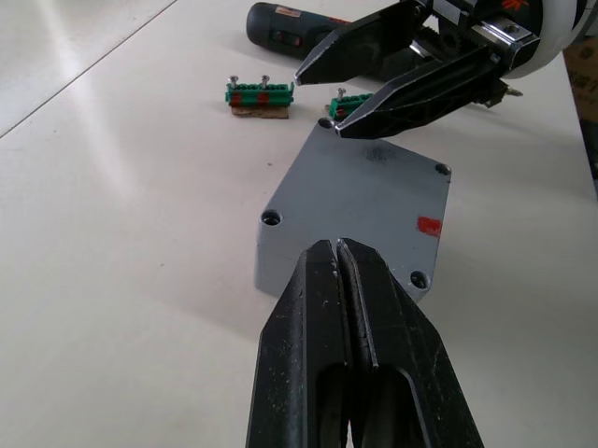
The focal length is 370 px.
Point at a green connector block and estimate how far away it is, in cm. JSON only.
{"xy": [246, 95], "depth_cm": 26.0}
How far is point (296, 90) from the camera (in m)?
0.29
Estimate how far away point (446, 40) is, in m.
0.18
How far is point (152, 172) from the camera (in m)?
0.22
